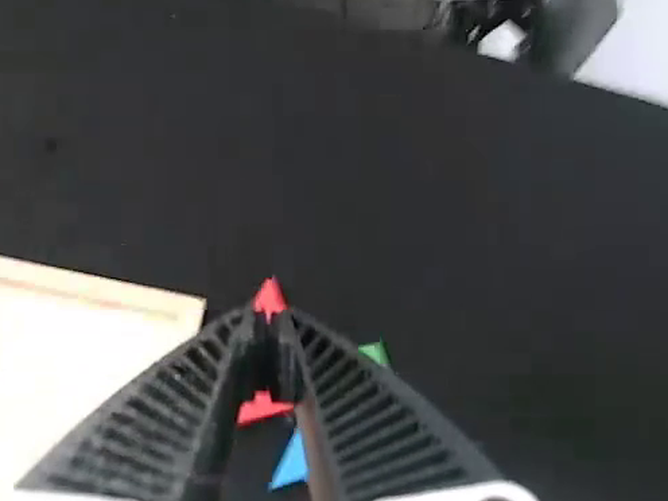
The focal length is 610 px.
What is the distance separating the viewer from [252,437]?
11.57 inches

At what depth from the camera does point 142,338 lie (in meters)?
0.301

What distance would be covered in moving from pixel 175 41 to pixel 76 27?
6.3 centimetres

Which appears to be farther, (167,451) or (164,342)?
(164,342)

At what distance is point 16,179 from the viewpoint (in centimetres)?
32.8

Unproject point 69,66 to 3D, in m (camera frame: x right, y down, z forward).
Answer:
(-0.163, -0.113, 0.366)

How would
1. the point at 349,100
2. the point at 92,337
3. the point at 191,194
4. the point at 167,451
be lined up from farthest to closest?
1. the point at 349,100
2. the point at 191,194
3. the point at 92,337
4. the point at 167,451

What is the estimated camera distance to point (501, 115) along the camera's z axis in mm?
412

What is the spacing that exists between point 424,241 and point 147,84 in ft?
0.641

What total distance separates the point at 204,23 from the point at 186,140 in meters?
0.097

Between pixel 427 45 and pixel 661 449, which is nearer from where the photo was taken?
pixel 661 449

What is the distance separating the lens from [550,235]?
1.231 feet

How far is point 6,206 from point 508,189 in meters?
0.292

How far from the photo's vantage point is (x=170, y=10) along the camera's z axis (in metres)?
0.400

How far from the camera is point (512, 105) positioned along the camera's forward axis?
418 mm

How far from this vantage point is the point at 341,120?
38.6 centimetres

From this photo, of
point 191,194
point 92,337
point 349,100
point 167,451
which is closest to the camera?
point 167,451

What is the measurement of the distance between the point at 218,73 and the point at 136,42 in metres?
0.057

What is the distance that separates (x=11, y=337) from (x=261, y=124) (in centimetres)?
18.2

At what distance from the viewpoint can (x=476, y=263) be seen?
35.7 centimetres

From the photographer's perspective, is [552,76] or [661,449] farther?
[552,76]

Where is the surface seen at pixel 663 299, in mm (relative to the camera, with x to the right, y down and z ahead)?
(192, 28, 370)

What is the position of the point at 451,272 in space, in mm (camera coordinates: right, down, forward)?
(67, 12, 352)
